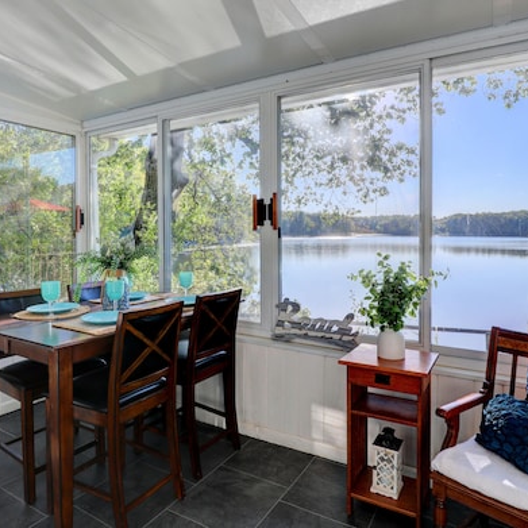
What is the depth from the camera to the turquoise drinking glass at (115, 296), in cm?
240.4
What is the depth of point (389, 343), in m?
2.088
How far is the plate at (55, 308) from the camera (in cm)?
243.9
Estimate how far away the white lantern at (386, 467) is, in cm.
204.3
